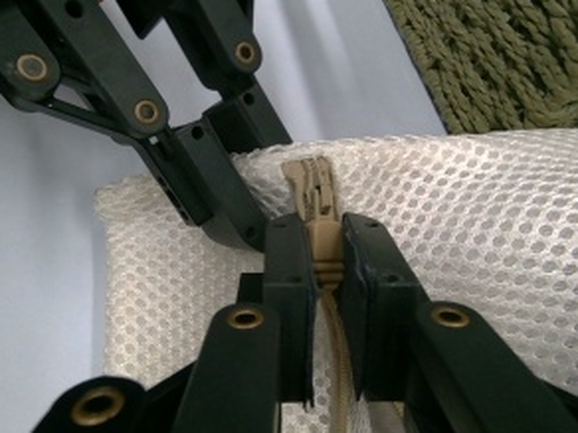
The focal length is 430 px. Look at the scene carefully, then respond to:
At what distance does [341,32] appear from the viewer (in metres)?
0.205

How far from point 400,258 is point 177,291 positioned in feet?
0.249

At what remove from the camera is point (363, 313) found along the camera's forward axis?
0.071m

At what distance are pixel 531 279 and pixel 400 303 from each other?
49mm

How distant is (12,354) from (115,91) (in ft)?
0.280

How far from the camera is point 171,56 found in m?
0.184

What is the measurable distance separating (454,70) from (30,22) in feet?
0.488

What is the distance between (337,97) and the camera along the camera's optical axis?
185 mm

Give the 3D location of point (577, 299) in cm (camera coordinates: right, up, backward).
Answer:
(6.4, -1.8, -9.5)

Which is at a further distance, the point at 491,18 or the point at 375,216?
the point at 491,18

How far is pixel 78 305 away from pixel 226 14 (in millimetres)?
95

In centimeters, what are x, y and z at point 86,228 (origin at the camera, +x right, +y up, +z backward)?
(-6.8, -0.4, -14.3)

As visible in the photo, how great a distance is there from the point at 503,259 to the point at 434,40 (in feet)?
0.393

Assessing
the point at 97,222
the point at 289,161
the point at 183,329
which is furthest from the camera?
the point at 97,222

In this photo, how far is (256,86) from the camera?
109mm

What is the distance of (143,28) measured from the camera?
0.412ft

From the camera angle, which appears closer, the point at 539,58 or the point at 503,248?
the point at 503,248

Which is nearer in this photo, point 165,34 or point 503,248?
point 503,248

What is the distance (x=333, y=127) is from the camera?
177 mm

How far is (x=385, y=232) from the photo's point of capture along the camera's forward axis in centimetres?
8.4

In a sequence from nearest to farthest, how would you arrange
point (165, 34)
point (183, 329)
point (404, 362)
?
point (404, 362) < point (183, 329) < point (165, 34)

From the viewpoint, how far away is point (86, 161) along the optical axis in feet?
0.507

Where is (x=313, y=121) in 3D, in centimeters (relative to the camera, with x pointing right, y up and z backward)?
(1.0, 3.9, -17.7)
